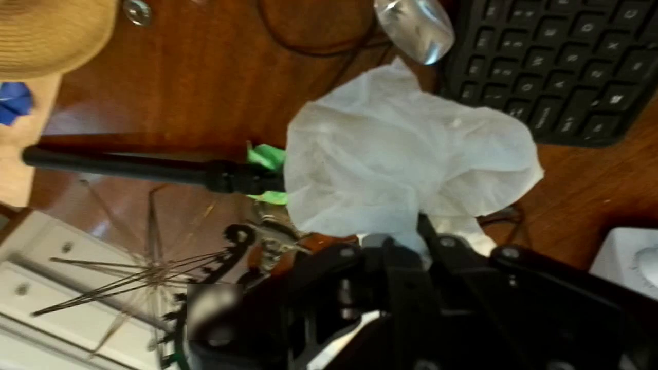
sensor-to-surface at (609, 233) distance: 333 mm
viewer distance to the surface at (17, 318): 1217 mm
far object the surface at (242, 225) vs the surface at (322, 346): the surface at (242, 225)
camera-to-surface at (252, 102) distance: 352 mm
